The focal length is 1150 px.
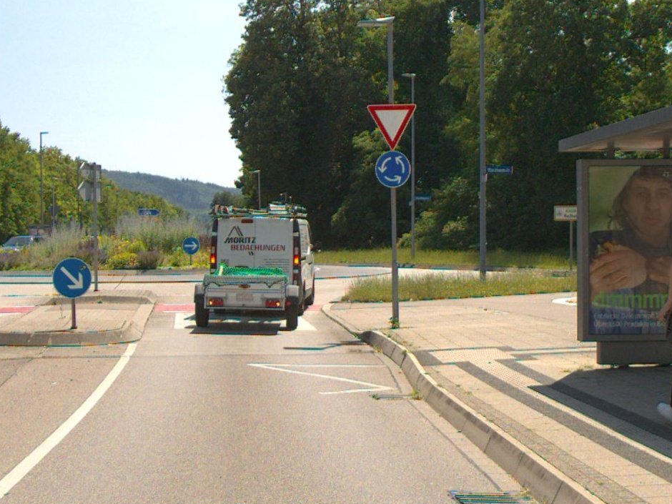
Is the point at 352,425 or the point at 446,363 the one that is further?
the point at 446,363

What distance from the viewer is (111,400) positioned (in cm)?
1145

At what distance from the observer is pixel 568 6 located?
59.9m

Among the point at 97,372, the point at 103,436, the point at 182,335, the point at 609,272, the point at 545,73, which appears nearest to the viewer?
the point at 103,436

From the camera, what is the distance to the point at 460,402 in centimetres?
1063

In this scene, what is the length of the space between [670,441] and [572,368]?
443 centimetres

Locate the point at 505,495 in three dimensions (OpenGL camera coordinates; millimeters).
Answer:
(1075, -1480, -7421)

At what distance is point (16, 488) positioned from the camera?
7186 mm

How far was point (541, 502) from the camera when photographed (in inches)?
282

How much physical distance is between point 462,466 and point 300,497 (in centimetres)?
169

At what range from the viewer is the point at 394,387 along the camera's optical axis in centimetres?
1314

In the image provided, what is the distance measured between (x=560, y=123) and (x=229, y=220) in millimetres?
40816

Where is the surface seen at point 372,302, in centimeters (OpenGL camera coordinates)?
(86, -113, -2713)

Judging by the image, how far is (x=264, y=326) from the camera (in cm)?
2062

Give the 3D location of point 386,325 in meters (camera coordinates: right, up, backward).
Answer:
(0.89, -1.24, -20.49)

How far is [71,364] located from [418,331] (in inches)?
217

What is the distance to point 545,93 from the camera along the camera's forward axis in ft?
209

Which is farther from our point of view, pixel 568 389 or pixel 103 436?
pixel 568 389

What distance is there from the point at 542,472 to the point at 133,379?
22.0 ft

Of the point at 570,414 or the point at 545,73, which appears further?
the point at 545,73

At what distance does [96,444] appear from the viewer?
8919mm

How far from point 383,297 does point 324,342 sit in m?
9.60

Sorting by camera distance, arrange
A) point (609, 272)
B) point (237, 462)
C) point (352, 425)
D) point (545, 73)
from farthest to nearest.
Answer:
point (545, 73)
point (609, 272)
point (352, 425)
point (237, 462)
